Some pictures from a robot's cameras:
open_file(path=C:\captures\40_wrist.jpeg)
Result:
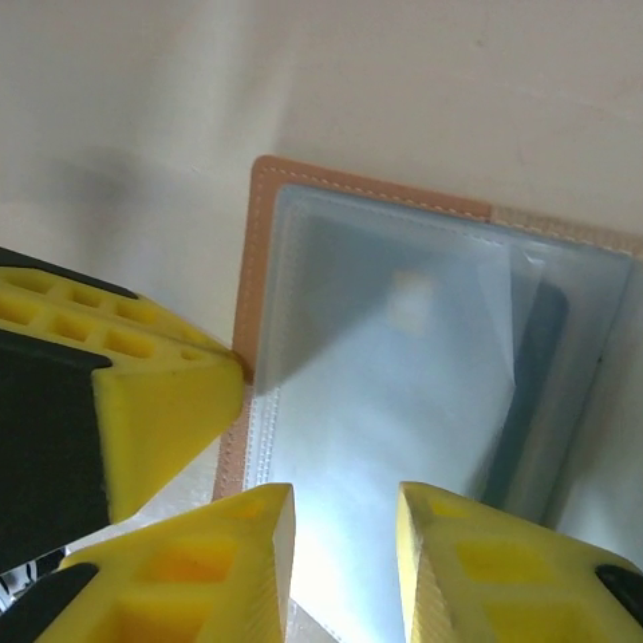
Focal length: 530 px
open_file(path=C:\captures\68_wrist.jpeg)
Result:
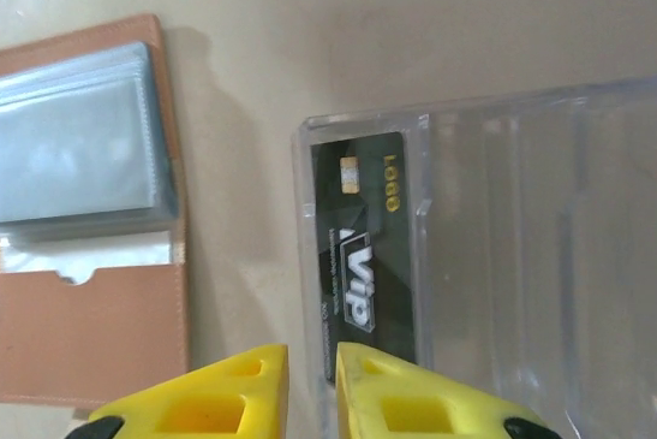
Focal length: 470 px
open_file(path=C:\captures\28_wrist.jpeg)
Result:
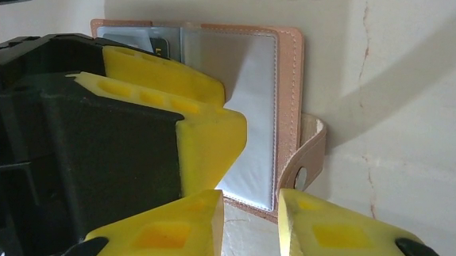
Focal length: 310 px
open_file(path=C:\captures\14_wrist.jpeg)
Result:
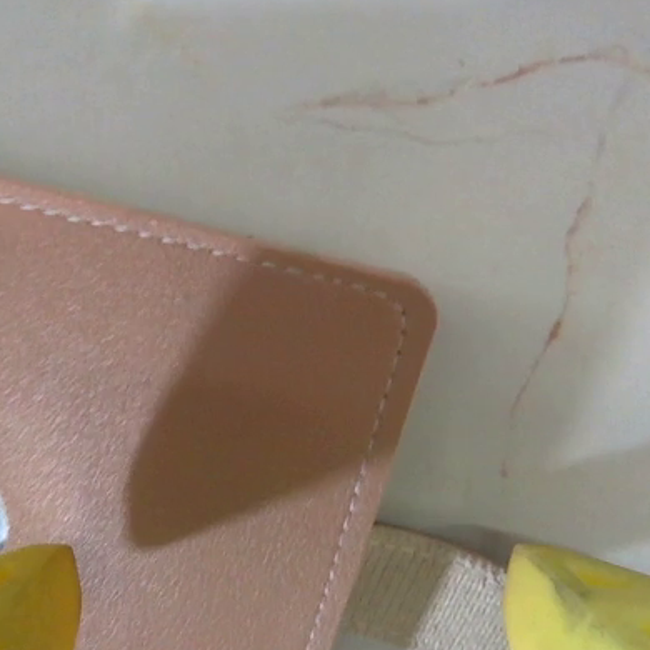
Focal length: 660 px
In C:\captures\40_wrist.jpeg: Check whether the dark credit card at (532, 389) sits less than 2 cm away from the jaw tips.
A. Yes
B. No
B
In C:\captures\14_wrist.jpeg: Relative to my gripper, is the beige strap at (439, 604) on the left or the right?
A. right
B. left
A
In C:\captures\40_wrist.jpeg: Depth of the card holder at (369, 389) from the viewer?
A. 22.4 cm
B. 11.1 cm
B
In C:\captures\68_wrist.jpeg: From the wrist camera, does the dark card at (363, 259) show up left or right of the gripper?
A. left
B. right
B
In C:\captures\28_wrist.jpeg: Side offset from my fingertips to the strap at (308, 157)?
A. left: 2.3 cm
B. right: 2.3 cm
B
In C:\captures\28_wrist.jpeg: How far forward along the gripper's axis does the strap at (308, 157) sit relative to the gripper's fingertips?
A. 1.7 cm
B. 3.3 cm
B
